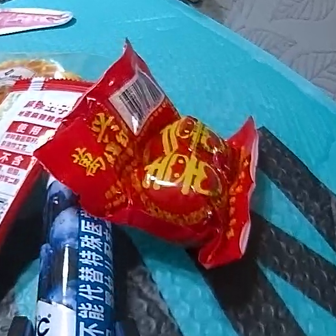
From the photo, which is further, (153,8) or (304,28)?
(304,28)

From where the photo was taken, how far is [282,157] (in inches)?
7.47

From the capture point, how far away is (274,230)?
158mm

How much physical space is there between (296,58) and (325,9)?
0.309 feet

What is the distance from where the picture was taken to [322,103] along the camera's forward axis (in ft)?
0.717

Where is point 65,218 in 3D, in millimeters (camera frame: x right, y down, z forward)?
(-36, 18, 122)

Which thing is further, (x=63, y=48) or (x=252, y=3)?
(x=252, y=3)

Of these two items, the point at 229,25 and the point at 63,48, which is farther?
the point at 229,25

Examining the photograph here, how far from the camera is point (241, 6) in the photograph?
1.880ft

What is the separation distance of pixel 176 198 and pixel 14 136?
8.2cm

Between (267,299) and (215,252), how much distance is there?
32 millimetres

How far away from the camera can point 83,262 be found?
10.9 centimetres

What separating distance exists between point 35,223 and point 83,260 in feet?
0.197

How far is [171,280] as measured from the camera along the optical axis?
14.1 centimetres

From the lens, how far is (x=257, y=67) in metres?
0.251

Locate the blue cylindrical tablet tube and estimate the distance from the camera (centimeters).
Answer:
(76, 301), 9.7 centimeters

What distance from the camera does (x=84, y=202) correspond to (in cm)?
12.7

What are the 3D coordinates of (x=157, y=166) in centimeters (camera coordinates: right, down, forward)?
(-0.4, -0.1, 14.0)
